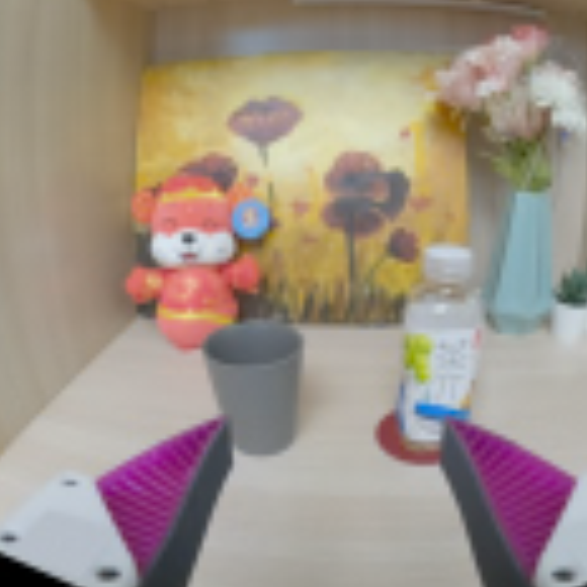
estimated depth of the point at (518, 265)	21 inches.
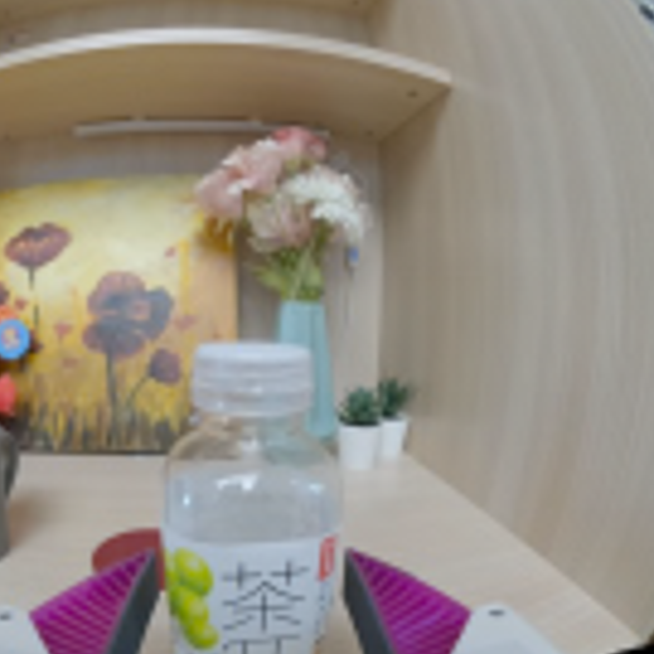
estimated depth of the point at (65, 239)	20 inches.
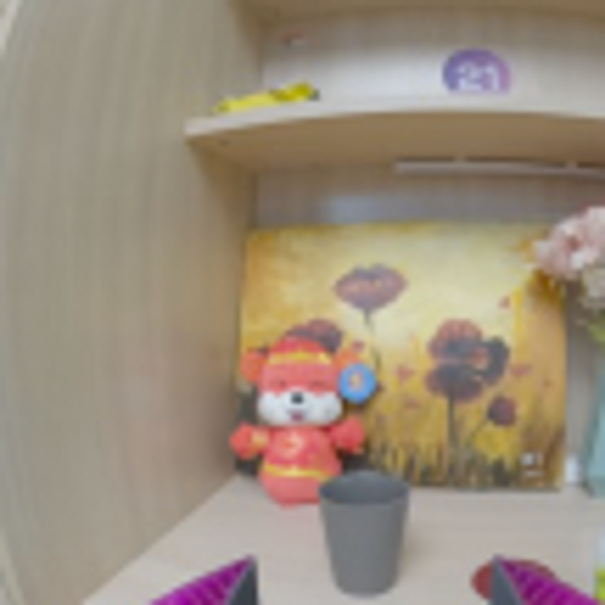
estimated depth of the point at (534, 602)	4 inches.
